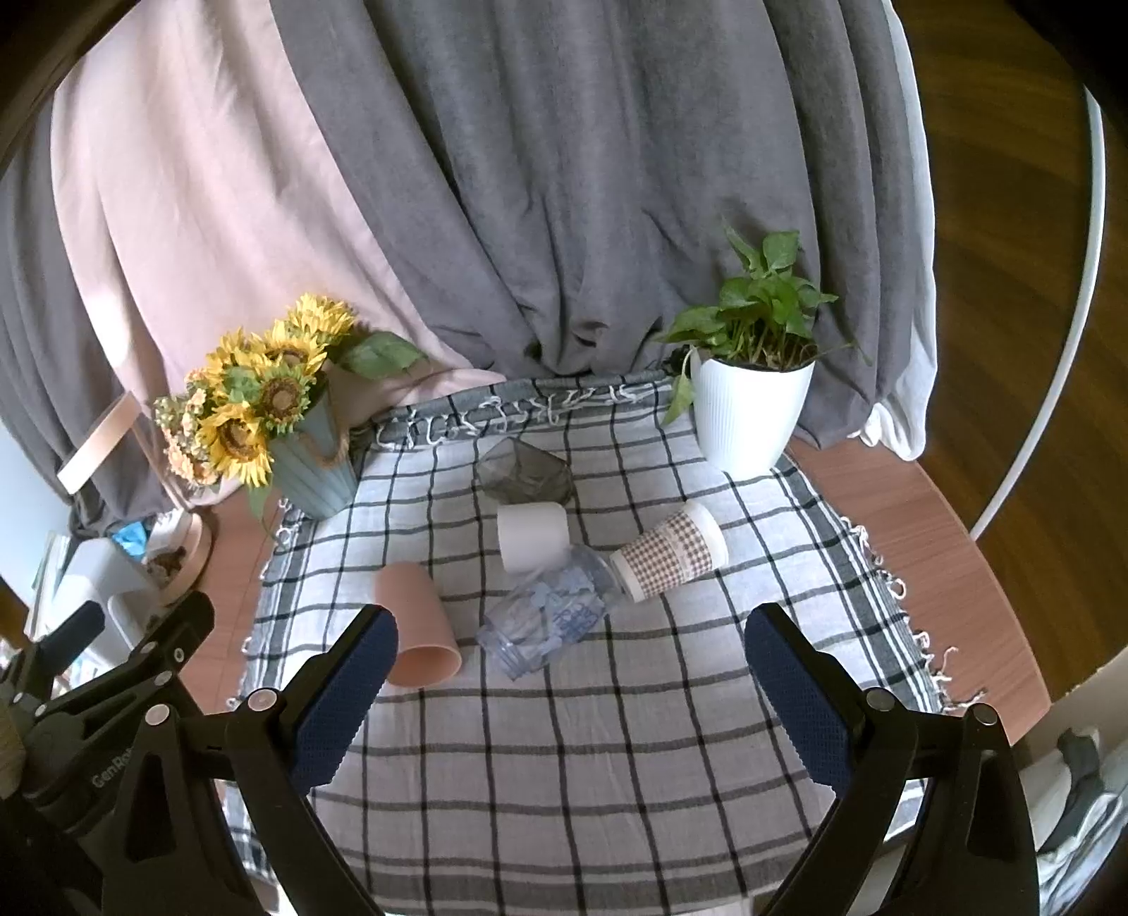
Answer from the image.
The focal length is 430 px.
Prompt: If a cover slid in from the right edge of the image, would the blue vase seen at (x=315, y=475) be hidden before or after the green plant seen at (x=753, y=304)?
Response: after

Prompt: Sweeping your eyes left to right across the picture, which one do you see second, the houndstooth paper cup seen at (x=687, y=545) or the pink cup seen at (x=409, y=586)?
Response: the houndstooth paper cup

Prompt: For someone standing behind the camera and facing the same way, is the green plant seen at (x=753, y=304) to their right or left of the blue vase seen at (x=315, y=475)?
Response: right

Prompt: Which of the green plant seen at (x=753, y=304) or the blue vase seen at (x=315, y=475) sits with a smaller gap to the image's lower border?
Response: the blue vase

